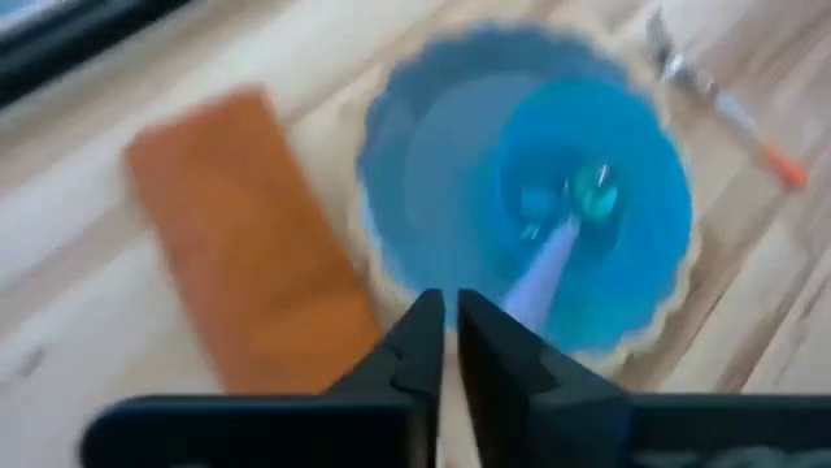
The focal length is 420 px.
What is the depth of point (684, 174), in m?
0.282
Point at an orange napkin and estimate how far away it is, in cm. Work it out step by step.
Position in the image: (273, 291)
Opposite edges: (178, 290), (322, 216)
Size in pixels = sqrt((322 - 178)**2 + (290 - 216)**2) = 162 px
Real size ~ 7.8 cm
Depth = focal length * real size / size in pixels = 420 * 7.8 / 162 = 20.2 cm
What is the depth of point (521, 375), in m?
0.064
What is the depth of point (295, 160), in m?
0.224
